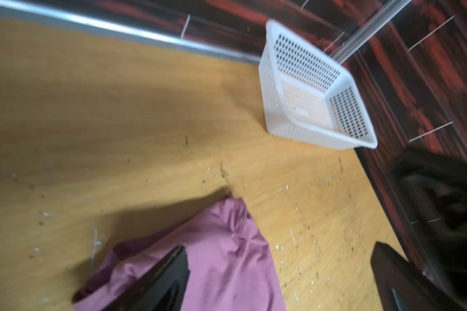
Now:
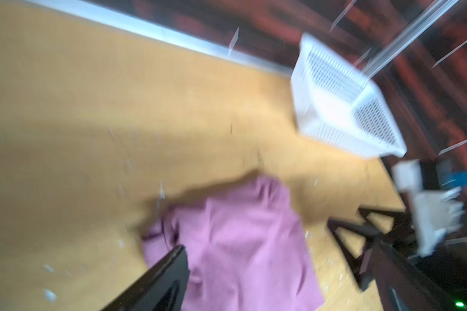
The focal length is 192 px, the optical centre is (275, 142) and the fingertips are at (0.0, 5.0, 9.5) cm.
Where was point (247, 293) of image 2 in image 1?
out of view
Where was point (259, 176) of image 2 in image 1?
[221, 201]
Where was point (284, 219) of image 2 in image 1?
[251, 244]
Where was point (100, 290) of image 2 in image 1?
out of view
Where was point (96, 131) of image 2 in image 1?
out of view
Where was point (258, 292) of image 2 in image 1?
out of view
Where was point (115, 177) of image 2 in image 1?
[25, 233]
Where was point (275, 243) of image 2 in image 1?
[241, 272]
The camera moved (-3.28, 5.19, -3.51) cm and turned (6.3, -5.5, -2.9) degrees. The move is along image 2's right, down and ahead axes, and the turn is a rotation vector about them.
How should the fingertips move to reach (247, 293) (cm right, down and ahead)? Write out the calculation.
In image 1: out of view, so can't triangulate
Depth by eye ≈ 23.9 cm
Right of the camera ≈ -3.5 cm
Down from the camera ≈ 17.6 cm
From the fingertips = (right, down, depth) − fingertips = (-3.5, 17.6, 23.9) − (0.0, 5.0, 9.5) = (-3.5, 12.6, 14.4) cm
Between the fingers? no
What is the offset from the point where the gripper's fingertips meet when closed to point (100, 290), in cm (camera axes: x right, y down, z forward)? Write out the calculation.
In image 1: out of view, so can't triangulate
Depth by eye ≈ 18.1 cm
Right of the camera ≈ -16.5 cm
Down from the camera ≈ 13.1 cm
From the fingertips = (right, down, depth) − fingertips = (-16.5, 13.1, 18.1) − (0.0, 5.0, 9.5) = (-16.5, 8.1, 8.6) cm
Between the fingers? no
